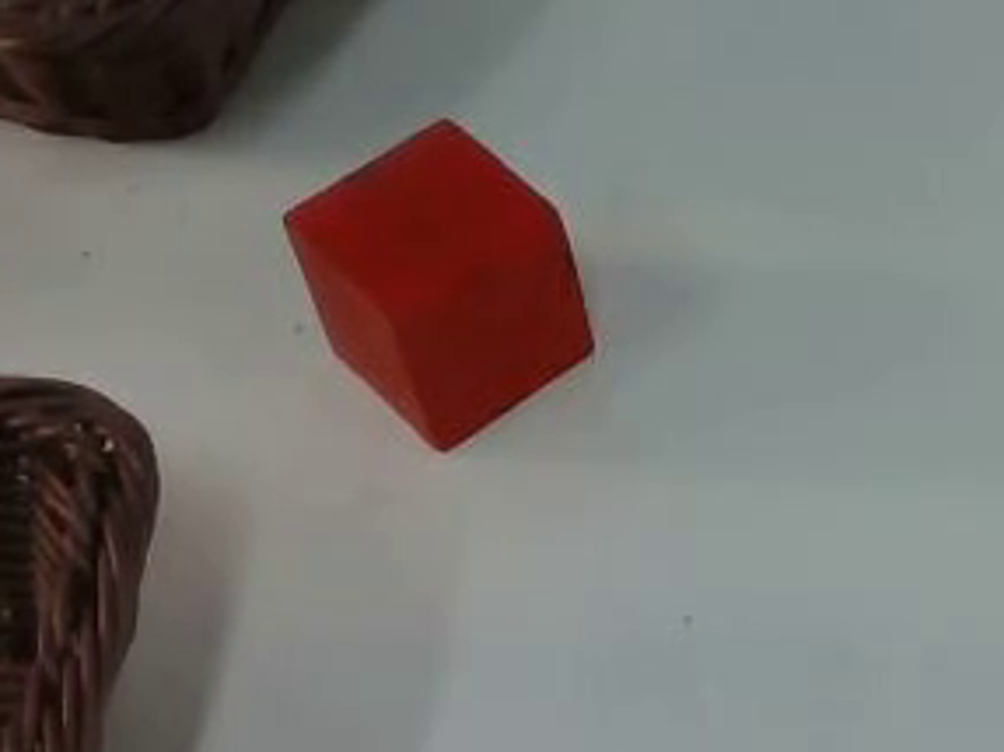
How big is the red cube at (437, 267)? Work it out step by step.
Physical span ≈ 6.7 cm
Edge pixels: (375, 161), (519, 405)
Span in pixels = √((519 - 375)² + (405 - 161)²) = 283 px
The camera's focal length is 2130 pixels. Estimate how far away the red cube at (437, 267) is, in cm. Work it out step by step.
Depth = focal length × physical span / span in pixels = 2130 × 6.7 / 283 = 50.4 cm
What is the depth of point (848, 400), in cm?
51.1
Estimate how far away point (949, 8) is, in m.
0.604
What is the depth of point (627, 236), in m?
0.554
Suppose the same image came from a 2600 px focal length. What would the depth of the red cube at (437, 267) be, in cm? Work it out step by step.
Depth = focal length × physical span / span in pixels = 2600 × 6.7 / 283 = 61.6 cm
